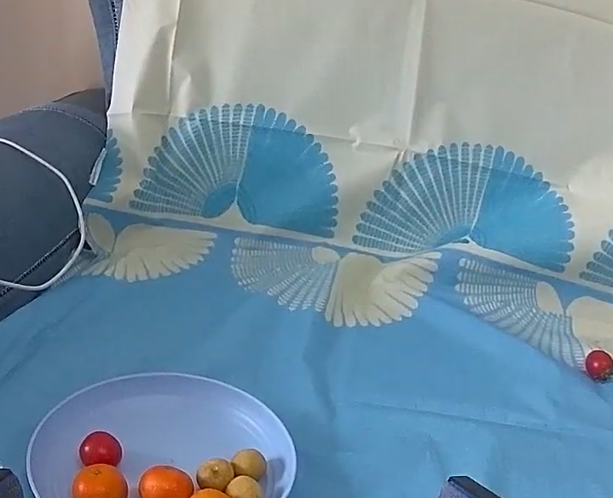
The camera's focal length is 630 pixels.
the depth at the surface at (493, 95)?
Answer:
about 722mm
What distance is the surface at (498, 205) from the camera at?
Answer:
about 734mm
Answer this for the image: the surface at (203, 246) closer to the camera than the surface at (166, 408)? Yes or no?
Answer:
no
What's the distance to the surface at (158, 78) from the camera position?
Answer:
about 764mm
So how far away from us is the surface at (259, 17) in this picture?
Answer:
about 745mm
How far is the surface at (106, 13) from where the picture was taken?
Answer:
about 806mm
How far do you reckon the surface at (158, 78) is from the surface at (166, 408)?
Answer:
about 445mm
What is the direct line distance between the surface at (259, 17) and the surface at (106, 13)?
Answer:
about 225mm
